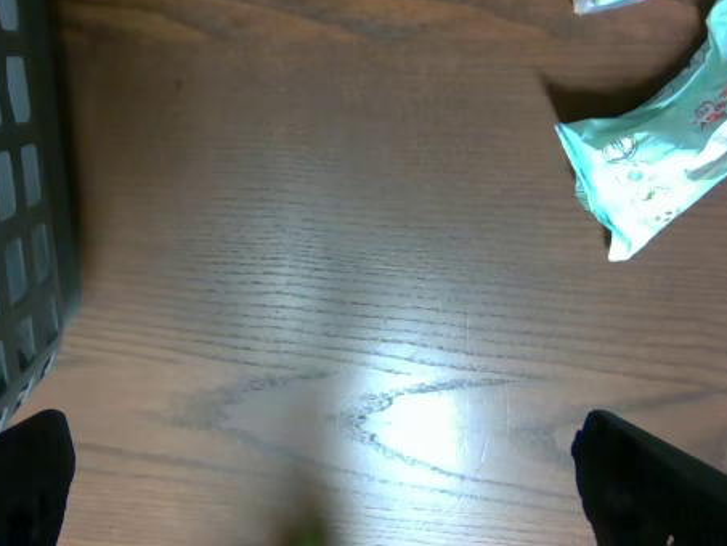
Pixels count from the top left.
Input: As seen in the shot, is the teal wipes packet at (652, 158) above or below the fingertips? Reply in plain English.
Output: In the shot, the teal wipes packet at (652, 158) is above the fingertips.
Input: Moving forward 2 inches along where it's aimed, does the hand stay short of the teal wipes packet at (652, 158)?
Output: Yes
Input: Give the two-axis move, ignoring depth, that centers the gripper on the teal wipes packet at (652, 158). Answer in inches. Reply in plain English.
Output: Aiming the tool tip at the teal wipes packet at (652, 158) without moving forward requires 5.5 inches right and 0.6 inches up.
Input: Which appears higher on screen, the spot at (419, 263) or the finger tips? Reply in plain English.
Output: In the picture, the spot at (419, 263) appears higher than the finger tips.
